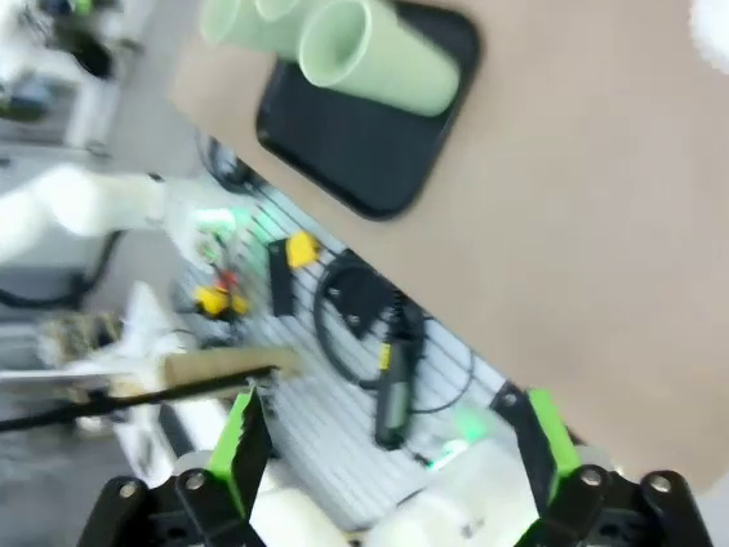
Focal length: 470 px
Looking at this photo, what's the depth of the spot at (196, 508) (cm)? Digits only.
8.5
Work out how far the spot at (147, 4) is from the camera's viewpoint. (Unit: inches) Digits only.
128.6
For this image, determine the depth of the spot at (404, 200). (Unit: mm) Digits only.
517
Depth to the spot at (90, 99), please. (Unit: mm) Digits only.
3430
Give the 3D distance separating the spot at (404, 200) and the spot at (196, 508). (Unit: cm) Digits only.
45.8
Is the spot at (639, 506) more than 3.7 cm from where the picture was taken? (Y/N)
Y
